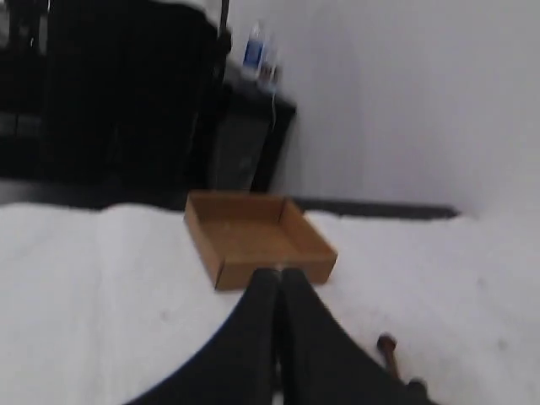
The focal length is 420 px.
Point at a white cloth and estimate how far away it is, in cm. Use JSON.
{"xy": [102, 270], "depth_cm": 43.6}
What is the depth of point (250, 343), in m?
0.078
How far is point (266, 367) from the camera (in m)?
0.071
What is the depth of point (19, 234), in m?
0.456
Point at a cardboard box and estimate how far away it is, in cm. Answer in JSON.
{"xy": [237, 273], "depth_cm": 45.5}
